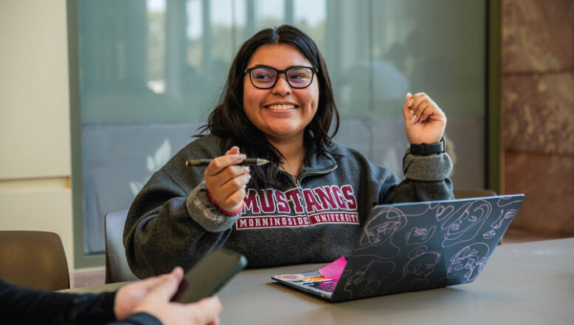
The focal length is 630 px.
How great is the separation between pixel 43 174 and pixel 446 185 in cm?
218

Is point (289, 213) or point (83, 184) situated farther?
point (83, 184)

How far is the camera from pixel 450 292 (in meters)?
1.18

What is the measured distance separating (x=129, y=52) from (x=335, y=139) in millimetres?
1351

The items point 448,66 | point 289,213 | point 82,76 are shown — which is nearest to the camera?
point 289,213

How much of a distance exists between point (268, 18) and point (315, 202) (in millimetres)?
2285

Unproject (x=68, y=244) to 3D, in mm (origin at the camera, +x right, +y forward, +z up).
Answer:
(-1098, 3148, -414)

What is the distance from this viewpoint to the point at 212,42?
11.7 feet

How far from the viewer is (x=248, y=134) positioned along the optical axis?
1.70 meters

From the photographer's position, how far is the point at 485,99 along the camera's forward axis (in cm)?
434

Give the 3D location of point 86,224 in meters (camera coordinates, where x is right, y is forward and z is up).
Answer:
(-1.06, 3.32, -0.33)

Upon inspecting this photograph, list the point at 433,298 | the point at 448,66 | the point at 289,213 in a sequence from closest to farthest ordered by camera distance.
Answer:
the point at 433,298, the point at 289,213, the point at 448,66

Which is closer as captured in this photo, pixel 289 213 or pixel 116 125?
pixel 289 213

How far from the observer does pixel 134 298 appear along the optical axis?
857 mm

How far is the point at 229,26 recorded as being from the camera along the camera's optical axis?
3.60 metres

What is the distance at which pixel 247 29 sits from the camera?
12.0 feet

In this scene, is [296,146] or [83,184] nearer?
[296,146]

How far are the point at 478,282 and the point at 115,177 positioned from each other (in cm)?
251

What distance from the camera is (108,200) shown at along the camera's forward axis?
3373mm

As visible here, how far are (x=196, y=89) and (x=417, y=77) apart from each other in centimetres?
148

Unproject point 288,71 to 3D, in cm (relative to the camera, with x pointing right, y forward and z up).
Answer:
(0, 168, 25)

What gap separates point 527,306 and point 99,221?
2.66 m

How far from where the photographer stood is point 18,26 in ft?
9.80
